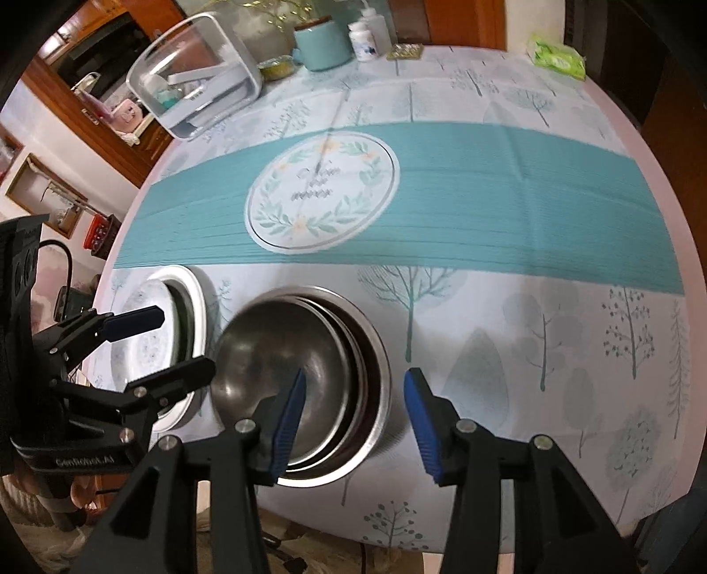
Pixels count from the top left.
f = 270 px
Pixel (362, 181) — depth, in cm? Roughly is fine.
28 centimeters
Pixel (365, 146) or pixel (456, 299), farther from camera?
pixel (365, 146)
How long would a straight line from pixel (188, 137) to pixel (365, 146) be, in cm? Roughly is fine.
50 centimeters
Now find how far pixel (362, 181) is from pixel (456, 299). (in cm) Roughly is fine.
17 centimeters
Pixel (366, 209) and pixel (312, 267): distance, in cm? Roughly is fine.
8 centimeters
Farther one, pixel (429, 496) or pixel (366, 209)?
pixel (366, 209)
